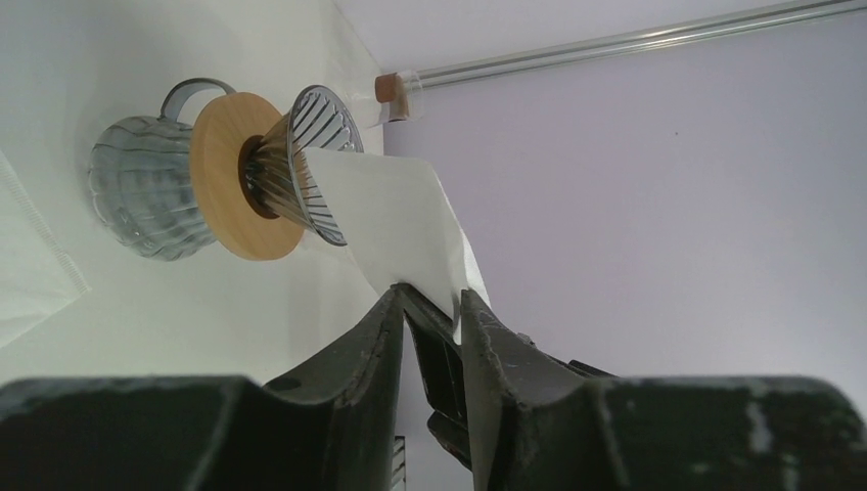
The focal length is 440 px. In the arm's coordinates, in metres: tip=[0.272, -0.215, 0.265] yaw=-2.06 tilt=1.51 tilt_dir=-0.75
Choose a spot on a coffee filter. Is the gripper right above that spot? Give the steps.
Coffee filter: pixel (400, 219)
Going straight down, the gripper lands: left of the image
Offset right in the image ~ -0.010 m, ignoring height (the point only appears right of the landing spot because of the viewpoint)
Offset up in the image ~ 0.027 m
Image right, in the arm's axes = (cos(yaw), sin(yaw)) = (cos(-2.06), sin(-2.06)) = (-0.470, -0.883)
Image up, in the arm's axes = (-sin(yaw), cos(yaw)) = (0.883, -0.470)
Move = offset right * image right + offset up * image up = -0.010 * (-0.470, -0.883) + 0.027 * (0.883, -0.470) = (0.029, -0.004) m
Goal = tip + move = (0.272, -0.215) + (0.029, -0.004) = (0.301, -0.219) m
Distance to move = sqrt(0.029**2 + (-0.004)**2) = 0.029 m
Lined up (within 0.02 m)? 0.029 >= 0.02, so no
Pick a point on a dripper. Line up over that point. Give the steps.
Dripper: pixel (277, 171)
Going straight down, the gripper lands: left of the image
Offset right in the image ~ 0.057 m
Offset up in the image ~ 0.110 m
Image right, in the arm's axes = (cos(yaw), sin(yaw)) = (cos(-2.06), sin(-2.06)) = (-0.470, -0.883)
Image up, in the arm's axes = (-sin(yaw), cos(yaw)) = (0.883, -0.470)
Move = offset right * image right + offset up * image up = 0.057 * (-0.470, -0.883) + 0.110 * (0.883, -0.470) = (0.070, -0.102) m
Goal = tip + move = (0.272, -0.215) + (0.070, -0.102) = (0.342, -0.317) m
Distance to move = sqrt(0.070**2 + (-0.102)**2) = 0.124 m
Lined up already (within 0.02 m)? 0.124 >= 0.02, so no
